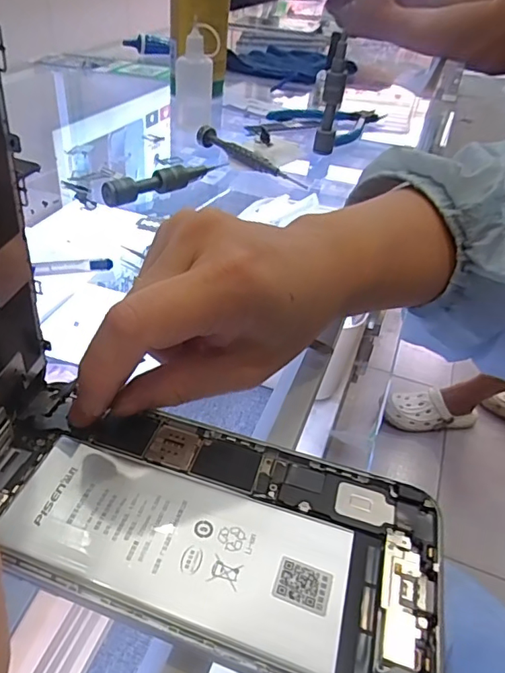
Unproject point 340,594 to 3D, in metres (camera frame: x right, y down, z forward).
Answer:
(0.025, 0.077, 0.152)

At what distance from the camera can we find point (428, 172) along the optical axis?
0.28 m

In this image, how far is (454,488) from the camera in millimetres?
1376

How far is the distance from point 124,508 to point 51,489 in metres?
0.03

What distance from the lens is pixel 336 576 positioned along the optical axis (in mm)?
156

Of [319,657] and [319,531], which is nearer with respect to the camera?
[319,657]

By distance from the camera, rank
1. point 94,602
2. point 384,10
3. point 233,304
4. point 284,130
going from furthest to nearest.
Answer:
point 384,10, point 284,130, point 233,304, point 94,602

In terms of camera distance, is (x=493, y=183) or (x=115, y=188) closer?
(x=493, y=183)

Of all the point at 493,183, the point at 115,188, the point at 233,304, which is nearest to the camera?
the point at 233,304

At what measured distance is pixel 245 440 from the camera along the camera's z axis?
193 millimetres

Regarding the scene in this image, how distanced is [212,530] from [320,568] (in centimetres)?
3.5

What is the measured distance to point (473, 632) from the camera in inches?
20.05

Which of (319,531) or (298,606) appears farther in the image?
(319,531)

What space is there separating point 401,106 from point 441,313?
100.6 cm

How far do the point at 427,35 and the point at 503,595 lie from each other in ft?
3.60

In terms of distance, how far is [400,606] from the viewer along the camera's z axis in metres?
0.15

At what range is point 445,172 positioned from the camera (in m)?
0.27

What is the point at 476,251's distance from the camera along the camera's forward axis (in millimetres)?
252

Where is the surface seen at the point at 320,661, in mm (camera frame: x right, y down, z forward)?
(18, 88, 137)

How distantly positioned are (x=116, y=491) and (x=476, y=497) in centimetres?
139.3

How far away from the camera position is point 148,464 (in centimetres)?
18.0

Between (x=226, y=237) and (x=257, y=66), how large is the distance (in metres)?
0.66

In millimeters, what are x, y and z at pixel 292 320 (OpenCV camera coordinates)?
(14, -5, 190)
